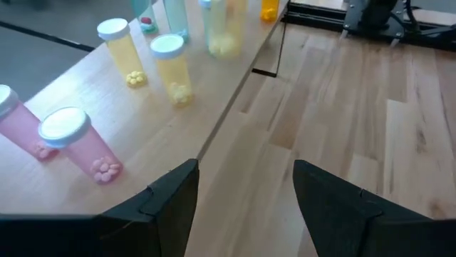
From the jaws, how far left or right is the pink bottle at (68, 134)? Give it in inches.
4.0 in to the left

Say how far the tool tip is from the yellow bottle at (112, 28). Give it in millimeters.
180 mm

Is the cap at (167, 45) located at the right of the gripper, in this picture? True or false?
false

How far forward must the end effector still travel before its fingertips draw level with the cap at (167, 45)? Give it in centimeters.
9.5 cm

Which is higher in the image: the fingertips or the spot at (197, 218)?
the fingertips

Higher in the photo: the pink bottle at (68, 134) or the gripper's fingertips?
the pink bottle at (68, 134)

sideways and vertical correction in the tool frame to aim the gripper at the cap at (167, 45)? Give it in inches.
2.3 in to the left, then 2.2 in up

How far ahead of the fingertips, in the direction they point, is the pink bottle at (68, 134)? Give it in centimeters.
2.4 cm

